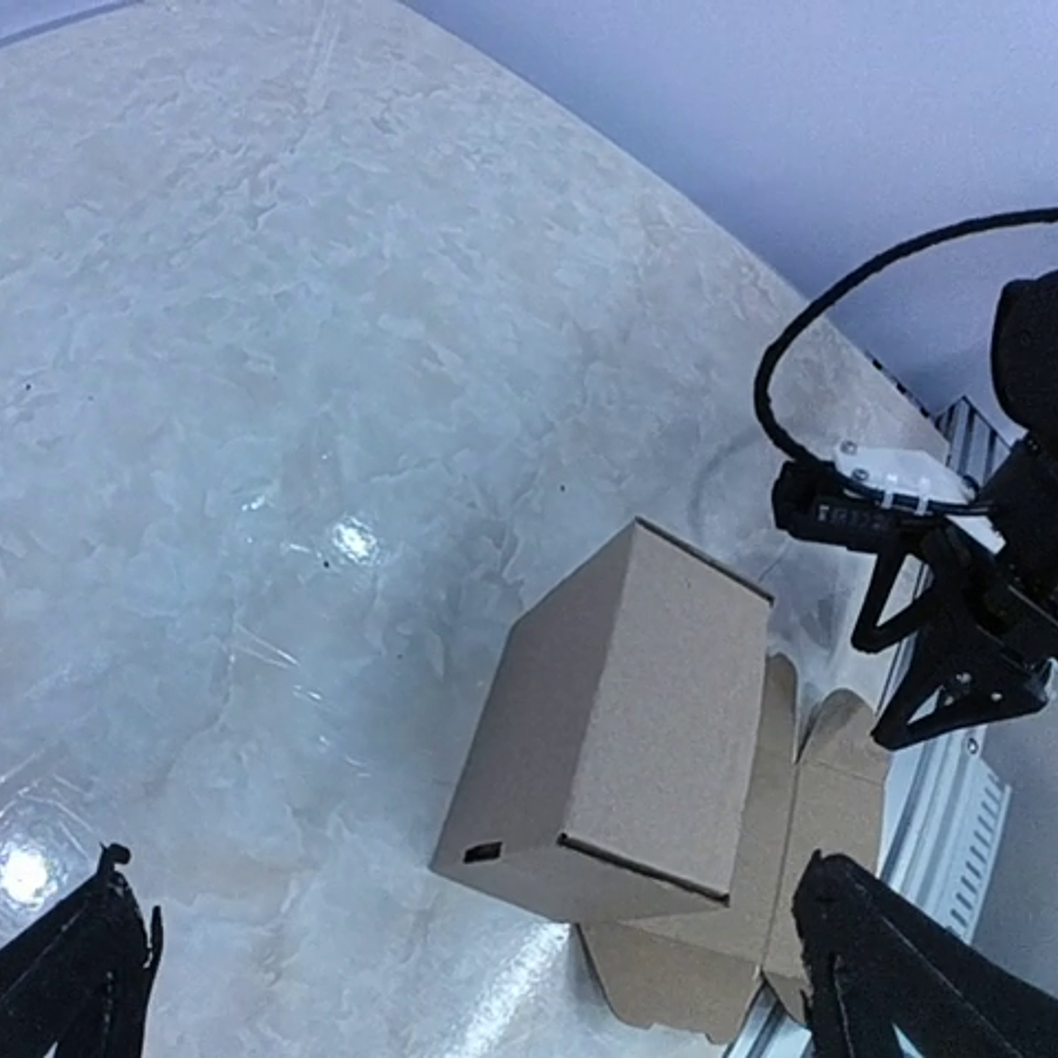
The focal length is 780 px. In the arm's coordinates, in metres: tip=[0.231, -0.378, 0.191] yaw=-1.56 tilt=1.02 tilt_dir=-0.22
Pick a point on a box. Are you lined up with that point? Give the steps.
Box: at (602, 783)
Where the gripper would land if lowered vertically: (290, 927)
Error right in the image ≈ 0.069 m
Error up in the image ≈ 0.037 m
Image right, in the arm's axes = (cos(yaw), sin(yaw)) = (cos(-1.56), sin(-1.56)) = (0.011, -1.000)
Image up, in the arm's axes = (-sin(yaw), cos(yaw)) = (1.000, 0.011)
Move = error right * image right + error up * image up = 0.069 * (0.011, -1.000) + 0.037 * (1.000, 0.011) = (0.038, -0.069) m
Goal = tip + move = (0.231, -0.378) + (0.038, -0.069) = (0.269, -0.447) m
Distance to move = sqrt(0.038^2 + (-0.069)^2) = 0.079 m
Lined up (within 0.02 m)? 0.079 >= 0.02, so no
